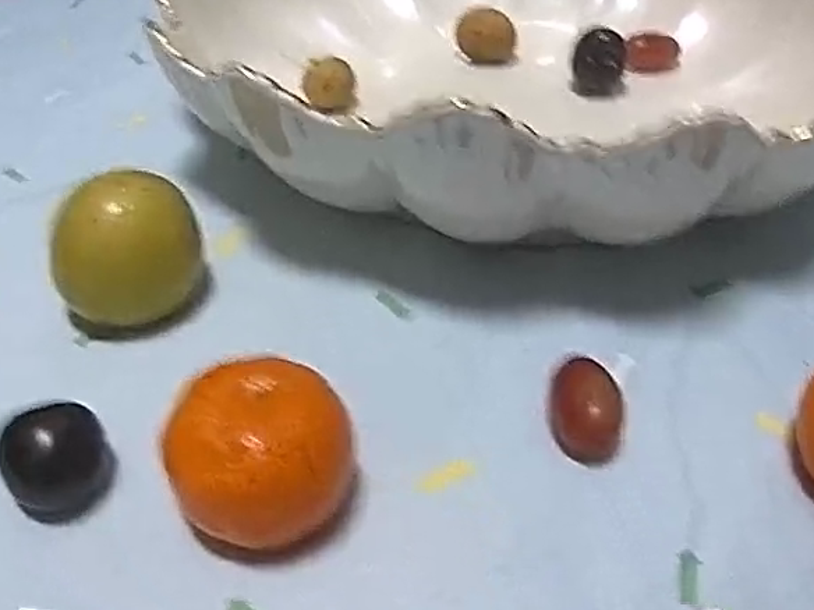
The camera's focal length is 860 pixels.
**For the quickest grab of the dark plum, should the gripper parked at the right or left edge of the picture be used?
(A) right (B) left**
B

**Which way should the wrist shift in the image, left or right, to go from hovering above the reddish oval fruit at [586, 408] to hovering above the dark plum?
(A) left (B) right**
A

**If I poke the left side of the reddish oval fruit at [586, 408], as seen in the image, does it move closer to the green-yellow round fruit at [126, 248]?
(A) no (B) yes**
A

